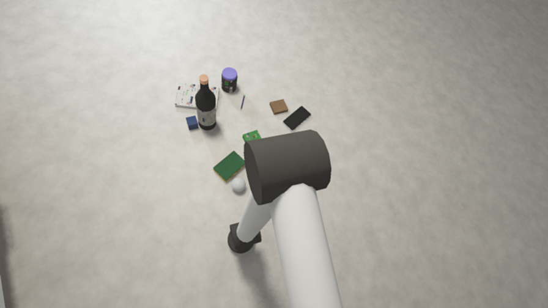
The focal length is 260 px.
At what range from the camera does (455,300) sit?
1.04 m

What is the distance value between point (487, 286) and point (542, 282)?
0.956ft

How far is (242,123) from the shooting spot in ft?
3.87

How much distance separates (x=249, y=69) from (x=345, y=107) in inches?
20.45

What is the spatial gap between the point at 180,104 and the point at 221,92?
19.6 cm

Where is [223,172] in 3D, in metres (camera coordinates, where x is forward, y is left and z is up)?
(1.042, 0.201, -0.074)

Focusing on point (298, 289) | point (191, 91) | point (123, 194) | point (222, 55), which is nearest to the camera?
point (298, 289)

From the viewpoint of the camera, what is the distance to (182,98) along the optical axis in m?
1.15

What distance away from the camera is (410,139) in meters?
1.32

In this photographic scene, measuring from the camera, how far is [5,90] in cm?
103.6

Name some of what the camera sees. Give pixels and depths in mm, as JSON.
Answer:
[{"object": "phone", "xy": [296, 118], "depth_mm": 1234}, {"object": "box", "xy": [278, 107], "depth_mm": 1226}, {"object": "ball", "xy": [238, 184], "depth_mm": 1006}, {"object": "jar", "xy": [229, 80], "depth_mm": 1144}]

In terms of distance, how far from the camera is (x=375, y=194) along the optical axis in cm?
116.3

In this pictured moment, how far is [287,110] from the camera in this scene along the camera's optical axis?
1.24 meters

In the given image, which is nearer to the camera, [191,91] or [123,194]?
[123,194]

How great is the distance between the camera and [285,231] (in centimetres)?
28.3

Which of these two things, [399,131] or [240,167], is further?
[399,131]

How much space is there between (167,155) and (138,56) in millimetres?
525

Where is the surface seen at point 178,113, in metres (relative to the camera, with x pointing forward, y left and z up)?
(1.137, 0.415, 0.174)
